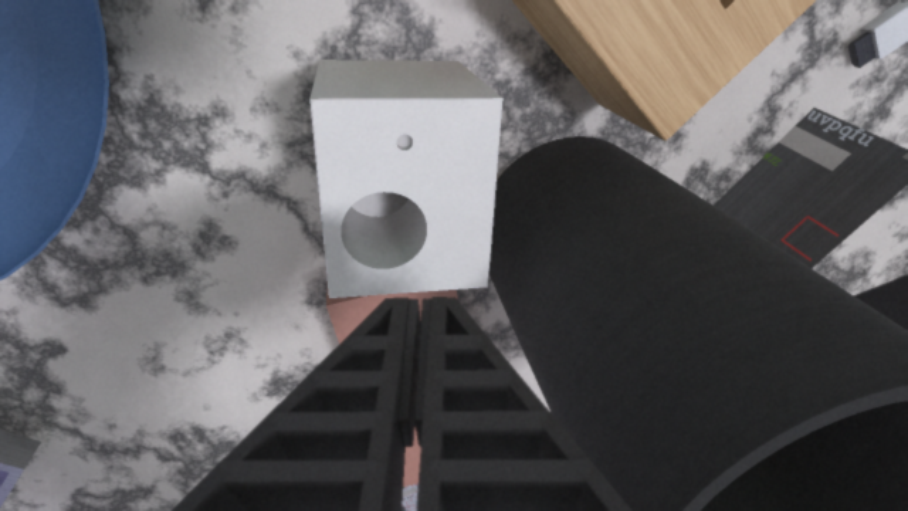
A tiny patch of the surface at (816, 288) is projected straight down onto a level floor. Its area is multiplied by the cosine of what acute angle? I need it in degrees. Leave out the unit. 90
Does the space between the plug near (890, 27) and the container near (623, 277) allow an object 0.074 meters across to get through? Yep.
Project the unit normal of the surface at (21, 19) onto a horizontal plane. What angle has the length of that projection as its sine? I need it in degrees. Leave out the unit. 0
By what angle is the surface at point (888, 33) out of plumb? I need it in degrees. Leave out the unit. 90
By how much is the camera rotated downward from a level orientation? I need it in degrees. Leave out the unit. 59
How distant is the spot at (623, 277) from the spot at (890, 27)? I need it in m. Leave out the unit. 0.213
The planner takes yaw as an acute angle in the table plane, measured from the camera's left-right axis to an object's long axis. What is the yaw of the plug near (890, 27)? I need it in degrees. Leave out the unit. 35
